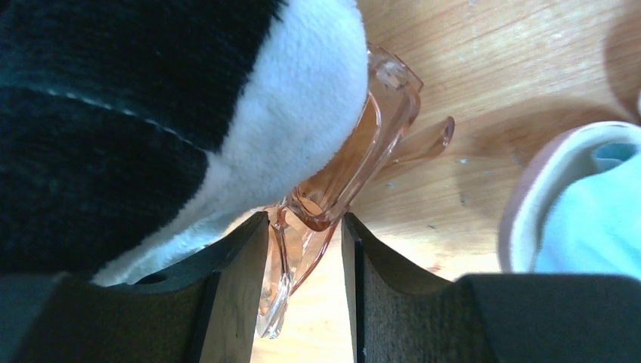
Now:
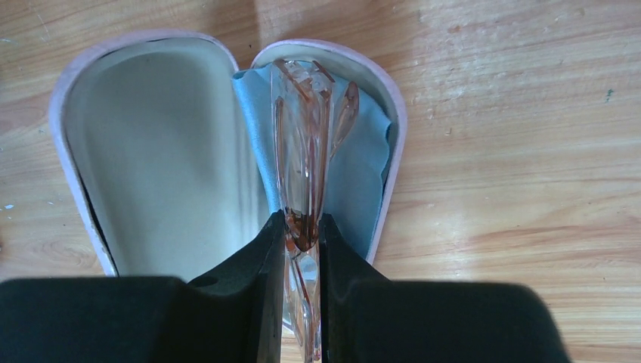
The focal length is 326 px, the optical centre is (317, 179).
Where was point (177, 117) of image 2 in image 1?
out of view
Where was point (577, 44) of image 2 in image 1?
out of view
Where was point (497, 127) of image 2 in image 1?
out of view
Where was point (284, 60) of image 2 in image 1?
out of view
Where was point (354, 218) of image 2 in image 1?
moved
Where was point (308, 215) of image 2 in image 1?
moved
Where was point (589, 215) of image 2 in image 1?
out of view
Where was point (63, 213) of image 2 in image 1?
hidden
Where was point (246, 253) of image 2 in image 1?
on the gripper
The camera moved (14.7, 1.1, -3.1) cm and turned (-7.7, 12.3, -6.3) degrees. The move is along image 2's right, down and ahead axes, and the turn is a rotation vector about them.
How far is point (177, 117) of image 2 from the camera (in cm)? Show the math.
Match in image 1: out of view, so can't triangulate
Depth ≈ 11.4 cm
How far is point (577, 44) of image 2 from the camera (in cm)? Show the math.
Match in image 1: out of view, so can't triangulate
Depth ≈ 10.2 cm
